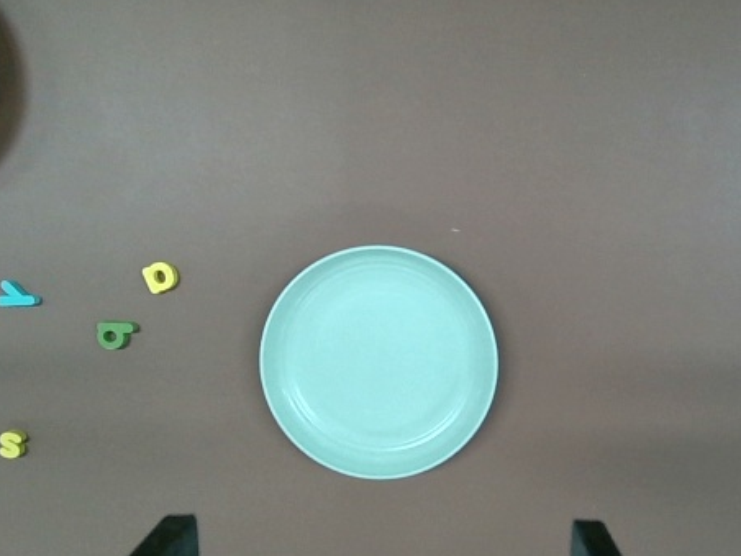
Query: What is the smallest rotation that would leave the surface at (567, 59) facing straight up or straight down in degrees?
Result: 0
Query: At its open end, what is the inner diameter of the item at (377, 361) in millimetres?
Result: 188
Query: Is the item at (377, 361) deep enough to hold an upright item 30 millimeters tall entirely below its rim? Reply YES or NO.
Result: NO
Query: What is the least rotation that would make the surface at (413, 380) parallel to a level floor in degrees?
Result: 0
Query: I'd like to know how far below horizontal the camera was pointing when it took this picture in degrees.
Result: 81
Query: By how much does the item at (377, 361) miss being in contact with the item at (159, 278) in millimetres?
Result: 91
